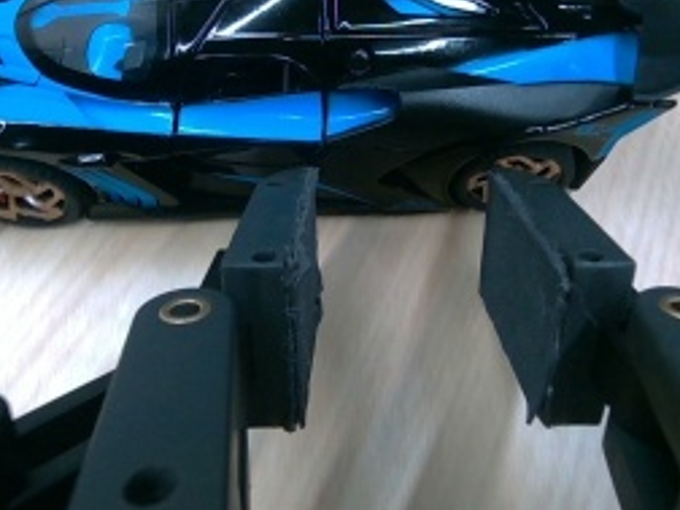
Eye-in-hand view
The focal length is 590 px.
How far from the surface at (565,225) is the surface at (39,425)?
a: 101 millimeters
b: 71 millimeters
b
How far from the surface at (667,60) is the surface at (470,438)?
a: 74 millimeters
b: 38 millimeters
a
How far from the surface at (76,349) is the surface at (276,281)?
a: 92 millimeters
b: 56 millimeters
b
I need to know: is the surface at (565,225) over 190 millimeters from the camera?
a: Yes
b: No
b
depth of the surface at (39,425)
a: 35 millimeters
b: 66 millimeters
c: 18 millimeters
b
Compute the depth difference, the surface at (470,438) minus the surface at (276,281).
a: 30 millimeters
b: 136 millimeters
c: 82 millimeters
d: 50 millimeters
a
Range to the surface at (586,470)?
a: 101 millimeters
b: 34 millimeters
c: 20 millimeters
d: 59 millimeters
a
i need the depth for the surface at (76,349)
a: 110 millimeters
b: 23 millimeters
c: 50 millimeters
a
